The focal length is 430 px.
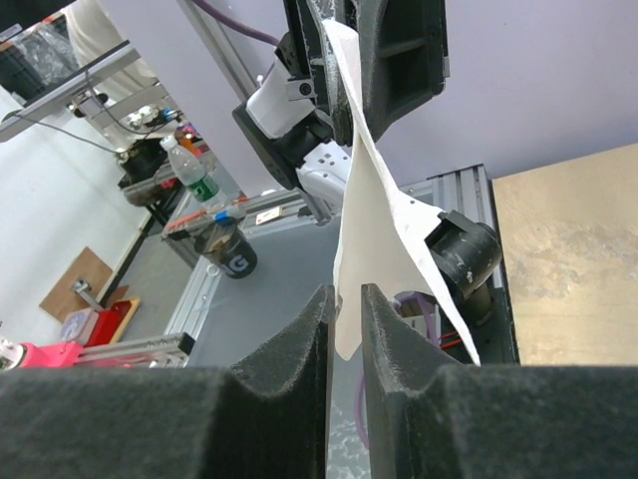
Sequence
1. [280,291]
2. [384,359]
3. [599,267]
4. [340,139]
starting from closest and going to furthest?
[384,359], [340,139], [599,267], [280,291]

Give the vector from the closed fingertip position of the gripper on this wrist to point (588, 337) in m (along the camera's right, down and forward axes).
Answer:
(0.283, 0.089, 0.296)

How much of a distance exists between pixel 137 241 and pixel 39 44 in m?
1.264

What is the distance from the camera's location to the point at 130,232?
3037 mm

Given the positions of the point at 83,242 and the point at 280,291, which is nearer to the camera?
the point at 280,291

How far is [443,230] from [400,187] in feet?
1.167

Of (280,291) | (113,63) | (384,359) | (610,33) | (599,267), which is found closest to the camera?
(384,359)

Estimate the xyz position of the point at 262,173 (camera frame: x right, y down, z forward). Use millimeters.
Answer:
(-126, -150, 998)

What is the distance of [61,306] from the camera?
248.5 cm

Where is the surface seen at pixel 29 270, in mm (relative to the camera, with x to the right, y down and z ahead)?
(-1517, 166, 2373)

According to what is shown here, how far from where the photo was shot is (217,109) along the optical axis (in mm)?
888

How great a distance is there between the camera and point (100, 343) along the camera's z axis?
2.398 metres

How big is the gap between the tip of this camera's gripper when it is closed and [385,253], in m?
0.028

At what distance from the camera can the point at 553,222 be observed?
57.3cm

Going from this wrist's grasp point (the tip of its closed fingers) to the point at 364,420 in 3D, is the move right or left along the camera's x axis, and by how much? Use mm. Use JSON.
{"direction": "right", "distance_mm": 43}

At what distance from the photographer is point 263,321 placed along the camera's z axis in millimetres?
705

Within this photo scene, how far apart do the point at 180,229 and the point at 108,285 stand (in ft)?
6.249

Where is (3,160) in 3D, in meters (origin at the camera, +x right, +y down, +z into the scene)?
(-1.650, -0.415, 2.386)

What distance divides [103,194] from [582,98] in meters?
2.904

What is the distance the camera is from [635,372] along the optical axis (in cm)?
3.2

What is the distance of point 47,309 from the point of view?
240.6cm

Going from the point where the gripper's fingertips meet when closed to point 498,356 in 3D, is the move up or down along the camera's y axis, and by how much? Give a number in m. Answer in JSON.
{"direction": "down", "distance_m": 0.116}

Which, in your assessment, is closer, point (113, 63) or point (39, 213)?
point (113, 63)

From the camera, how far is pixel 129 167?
153.7 cm

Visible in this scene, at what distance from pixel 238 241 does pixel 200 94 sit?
1.005 feet

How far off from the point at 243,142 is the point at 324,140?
42.3 cm
